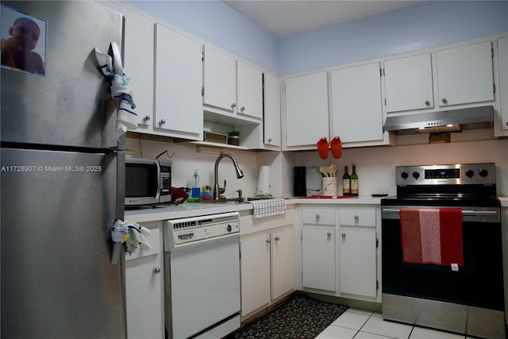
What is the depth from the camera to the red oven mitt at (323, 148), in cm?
324.0
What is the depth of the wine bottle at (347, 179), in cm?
337.3
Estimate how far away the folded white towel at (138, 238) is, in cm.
125.1
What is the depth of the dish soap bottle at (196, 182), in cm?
279.7
